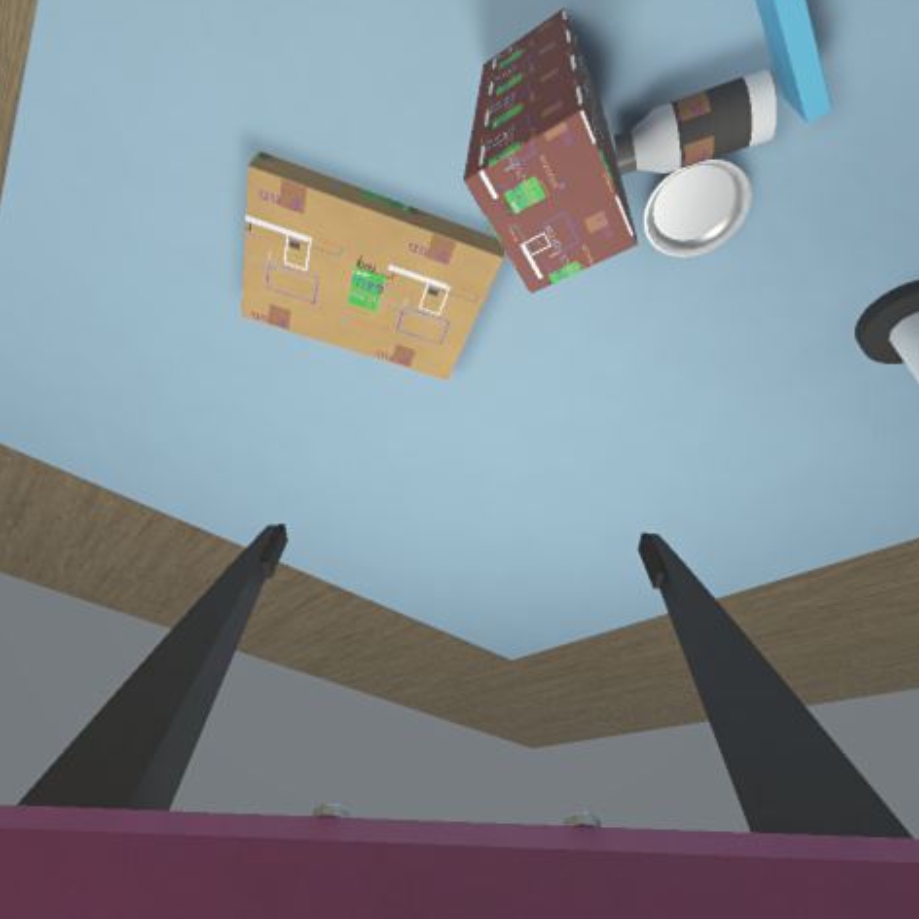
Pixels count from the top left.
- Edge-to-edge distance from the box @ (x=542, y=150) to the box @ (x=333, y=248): 8 centimetres
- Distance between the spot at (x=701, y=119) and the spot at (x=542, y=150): 20 centimetres
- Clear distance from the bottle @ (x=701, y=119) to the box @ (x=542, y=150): 1 centimetre
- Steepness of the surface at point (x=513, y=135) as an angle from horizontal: 90°
